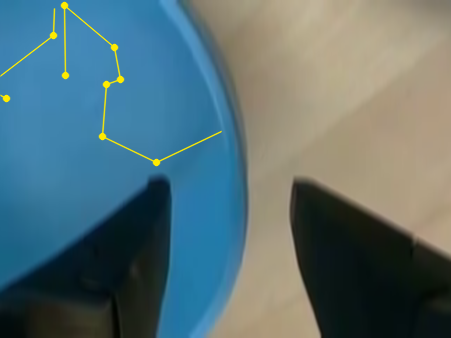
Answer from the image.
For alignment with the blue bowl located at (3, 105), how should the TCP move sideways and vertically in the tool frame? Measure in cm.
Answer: left by 7.7; up by 0.1
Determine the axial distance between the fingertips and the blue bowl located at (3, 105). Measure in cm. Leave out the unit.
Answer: 7.1
